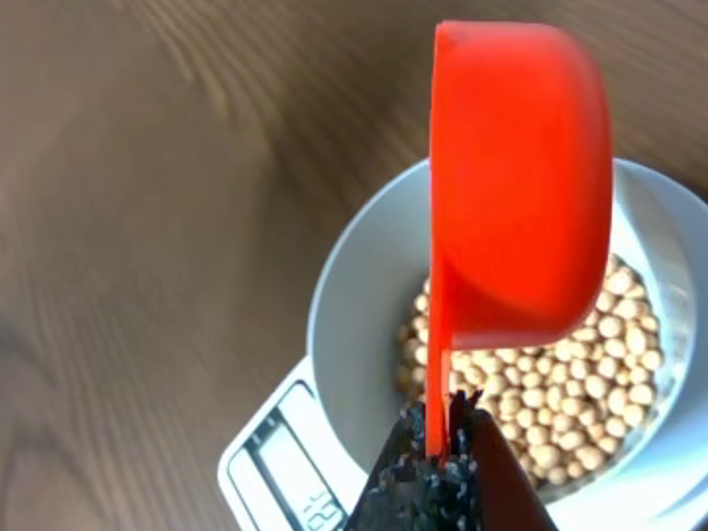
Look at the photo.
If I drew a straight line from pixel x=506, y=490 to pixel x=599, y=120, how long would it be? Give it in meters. 0.061 m
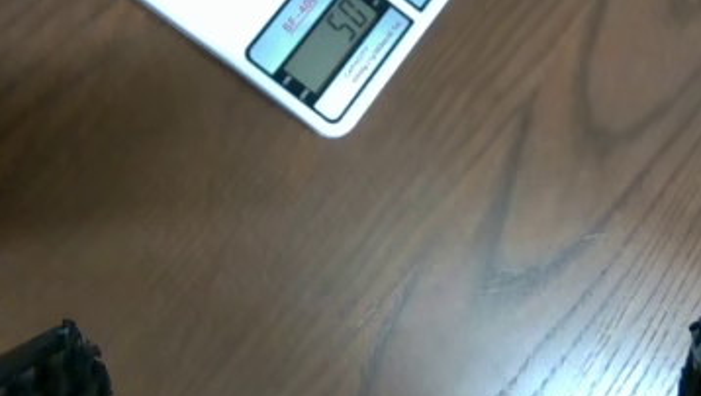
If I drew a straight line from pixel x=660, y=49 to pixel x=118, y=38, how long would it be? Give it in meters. 0.289 m
